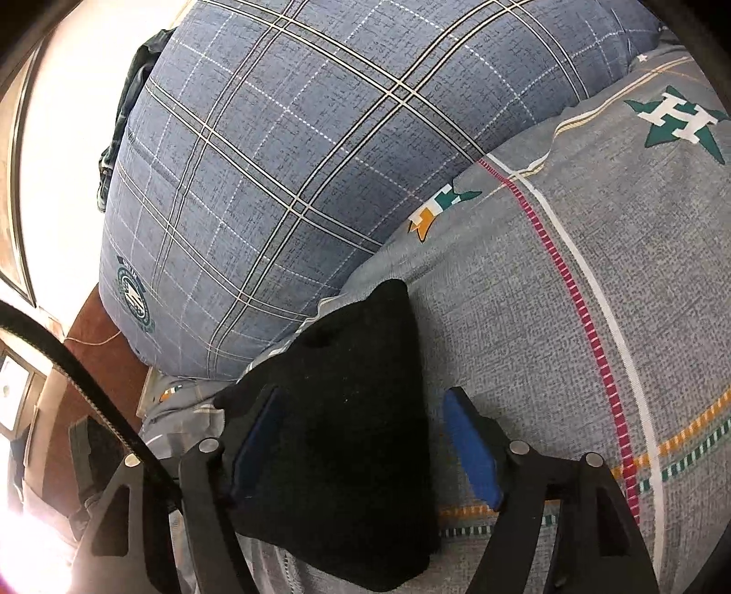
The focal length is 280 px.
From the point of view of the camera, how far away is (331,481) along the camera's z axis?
117 millimetres

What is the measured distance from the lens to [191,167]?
0.267 metres

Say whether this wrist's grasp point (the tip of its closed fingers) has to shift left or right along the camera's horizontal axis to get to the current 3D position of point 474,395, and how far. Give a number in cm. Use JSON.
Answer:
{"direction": "right", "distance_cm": 5.2}

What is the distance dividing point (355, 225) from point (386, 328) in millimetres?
169

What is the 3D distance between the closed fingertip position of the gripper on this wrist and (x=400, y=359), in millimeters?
30

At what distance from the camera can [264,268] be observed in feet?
1.082

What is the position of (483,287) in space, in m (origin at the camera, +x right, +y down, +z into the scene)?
(0.069, -0.016, 0.146)

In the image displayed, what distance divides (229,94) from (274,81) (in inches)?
2.29

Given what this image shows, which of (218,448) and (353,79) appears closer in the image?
(218,448)

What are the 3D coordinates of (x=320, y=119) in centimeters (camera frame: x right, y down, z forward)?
(-3.9, -18.6, 21.8)

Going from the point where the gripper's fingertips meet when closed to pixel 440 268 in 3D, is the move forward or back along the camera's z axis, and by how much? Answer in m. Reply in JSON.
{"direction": "forward", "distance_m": 0.061}

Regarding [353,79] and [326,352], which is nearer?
[326,352]

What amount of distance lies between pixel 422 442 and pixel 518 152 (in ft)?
0.769

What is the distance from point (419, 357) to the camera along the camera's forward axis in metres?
0.154

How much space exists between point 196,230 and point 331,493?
35.0 centimetres

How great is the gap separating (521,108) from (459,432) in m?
0.274

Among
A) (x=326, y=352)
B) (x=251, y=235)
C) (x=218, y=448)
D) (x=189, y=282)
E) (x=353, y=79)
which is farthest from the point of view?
(x=189, y=282)

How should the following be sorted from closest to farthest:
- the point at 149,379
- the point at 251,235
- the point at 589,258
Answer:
the point at 589,258 < the point at 251,235 < the point at 149,379

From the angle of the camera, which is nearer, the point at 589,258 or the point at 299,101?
the point at 589,258

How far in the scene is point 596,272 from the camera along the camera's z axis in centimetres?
9.2

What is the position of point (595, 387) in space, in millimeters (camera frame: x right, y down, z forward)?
(89, 27, 77)

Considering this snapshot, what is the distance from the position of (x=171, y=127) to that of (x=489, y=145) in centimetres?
37.5

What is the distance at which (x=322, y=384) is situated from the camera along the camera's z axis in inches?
6.00

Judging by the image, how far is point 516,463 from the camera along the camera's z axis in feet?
0.222

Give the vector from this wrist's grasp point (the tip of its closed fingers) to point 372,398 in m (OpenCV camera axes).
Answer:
(0.005, 0.005, 0.007)

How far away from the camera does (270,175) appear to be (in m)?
0.261

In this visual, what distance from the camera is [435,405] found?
138 millimetres
